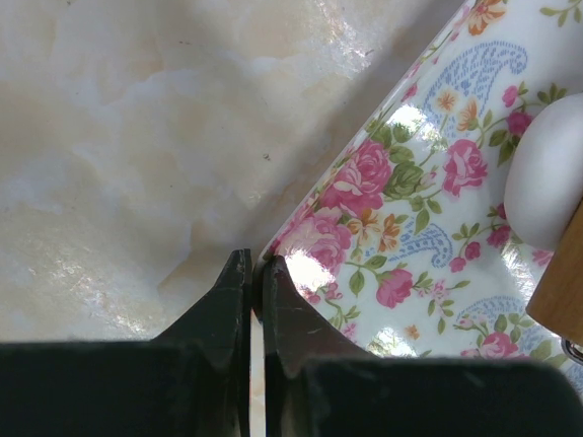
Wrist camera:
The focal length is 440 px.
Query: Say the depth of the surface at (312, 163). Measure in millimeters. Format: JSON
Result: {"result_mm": 148}
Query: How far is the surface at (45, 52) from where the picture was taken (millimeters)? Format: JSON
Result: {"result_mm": 118}
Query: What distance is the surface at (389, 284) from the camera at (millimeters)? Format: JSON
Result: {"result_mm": 167}
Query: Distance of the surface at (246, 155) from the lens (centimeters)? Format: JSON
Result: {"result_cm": 14}
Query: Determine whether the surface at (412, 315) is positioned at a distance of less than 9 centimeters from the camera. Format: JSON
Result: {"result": false}
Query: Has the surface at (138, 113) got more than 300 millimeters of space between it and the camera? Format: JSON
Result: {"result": false}
